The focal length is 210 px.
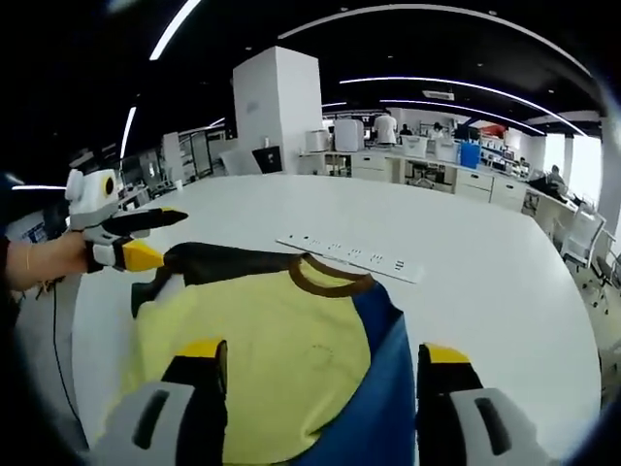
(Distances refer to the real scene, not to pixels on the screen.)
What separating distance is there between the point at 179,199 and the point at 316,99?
257.1cm

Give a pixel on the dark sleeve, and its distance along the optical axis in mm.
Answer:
[209, 264], 352 mm

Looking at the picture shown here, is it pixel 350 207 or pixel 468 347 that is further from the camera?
pixel 350 207

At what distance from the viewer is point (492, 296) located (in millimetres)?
233

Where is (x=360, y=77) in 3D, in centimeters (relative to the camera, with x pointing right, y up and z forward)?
(90.8, 388.4, 333.2)

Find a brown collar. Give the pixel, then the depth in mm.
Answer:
(335,280), 305 mm

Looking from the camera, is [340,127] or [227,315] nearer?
[227,315]

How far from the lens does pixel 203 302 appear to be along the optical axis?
0.898 ft

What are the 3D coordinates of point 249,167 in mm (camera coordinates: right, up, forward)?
(-671, 778, 1755)

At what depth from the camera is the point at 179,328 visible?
0.226 m

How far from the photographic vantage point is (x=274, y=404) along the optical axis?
147 mm

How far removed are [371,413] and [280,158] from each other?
267.6 cm

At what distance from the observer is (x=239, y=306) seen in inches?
10.58

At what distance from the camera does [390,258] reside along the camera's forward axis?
348mm

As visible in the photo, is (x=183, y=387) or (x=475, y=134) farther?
(x=475, y=134)

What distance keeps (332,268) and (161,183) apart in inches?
252.53

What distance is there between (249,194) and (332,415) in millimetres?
823

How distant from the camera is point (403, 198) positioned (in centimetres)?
63.5

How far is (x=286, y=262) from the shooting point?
35.6 cm
